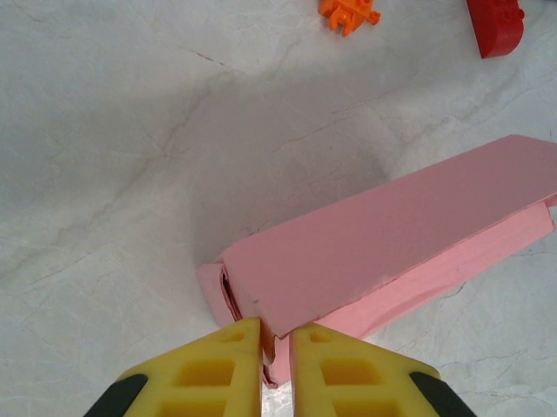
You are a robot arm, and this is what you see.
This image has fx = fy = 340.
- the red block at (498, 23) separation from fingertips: 0.318 m
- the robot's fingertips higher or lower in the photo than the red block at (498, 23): lower
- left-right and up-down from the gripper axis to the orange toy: 0.052 m right; 0.092 m up
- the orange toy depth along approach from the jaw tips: 0.203 m
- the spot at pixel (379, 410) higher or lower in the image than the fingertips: lower
